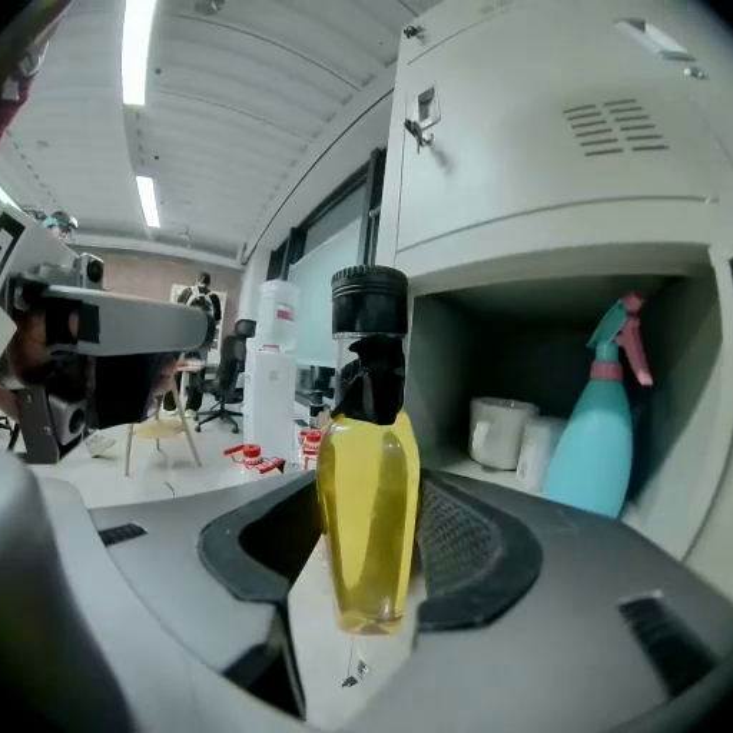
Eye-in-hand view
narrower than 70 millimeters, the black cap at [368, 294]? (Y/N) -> Y
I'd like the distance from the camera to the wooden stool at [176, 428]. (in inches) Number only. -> 45
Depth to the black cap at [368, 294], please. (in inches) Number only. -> 3
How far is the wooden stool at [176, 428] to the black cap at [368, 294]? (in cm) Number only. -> 174
